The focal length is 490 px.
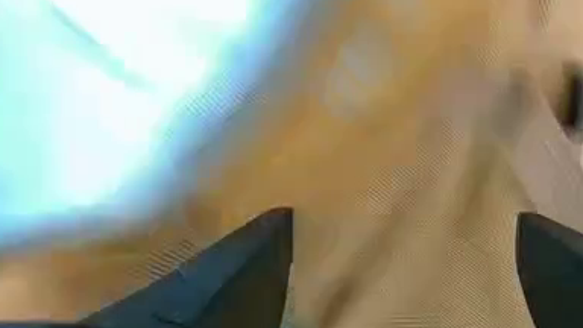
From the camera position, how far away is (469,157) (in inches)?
6.77

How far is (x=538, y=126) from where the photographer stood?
16.5 cm

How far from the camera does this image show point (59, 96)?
21.2cm

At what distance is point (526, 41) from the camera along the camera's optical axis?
0.170m

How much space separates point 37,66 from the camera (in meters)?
0.216

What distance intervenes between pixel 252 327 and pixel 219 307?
0.018 meters

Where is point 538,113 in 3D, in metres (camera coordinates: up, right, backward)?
(0.018, 0.088, -0.165)

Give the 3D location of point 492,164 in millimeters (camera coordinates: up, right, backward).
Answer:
(0, 73, -170)

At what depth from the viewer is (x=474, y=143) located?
0.173 m

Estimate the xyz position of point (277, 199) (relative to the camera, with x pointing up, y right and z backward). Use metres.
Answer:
(-0.014, -0.005, -0.190)

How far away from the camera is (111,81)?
8.11 inches

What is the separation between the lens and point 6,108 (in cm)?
21.9

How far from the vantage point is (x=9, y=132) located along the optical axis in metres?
0.218
